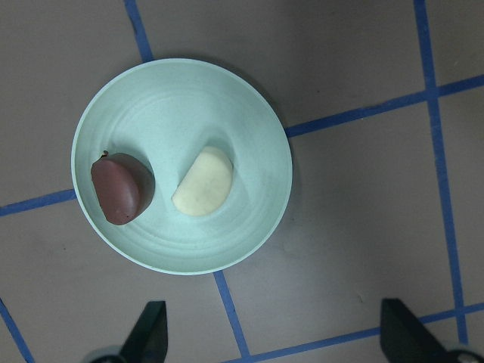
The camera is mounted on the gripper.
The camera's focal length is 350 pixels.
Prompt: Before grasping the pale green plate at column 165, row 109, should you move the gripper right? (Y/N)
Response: N

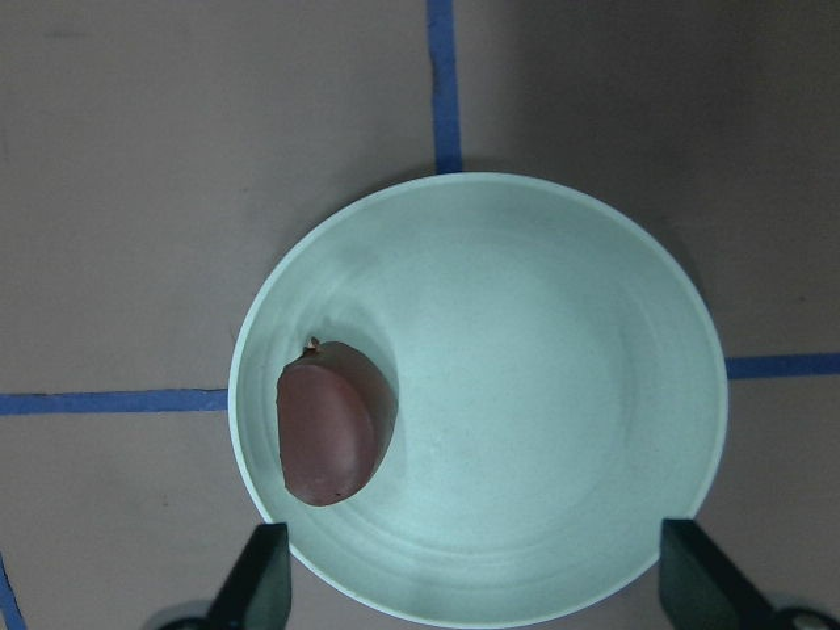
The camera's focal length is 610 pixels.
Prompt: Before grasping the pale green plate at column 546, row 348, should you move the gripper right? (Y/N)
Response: Y

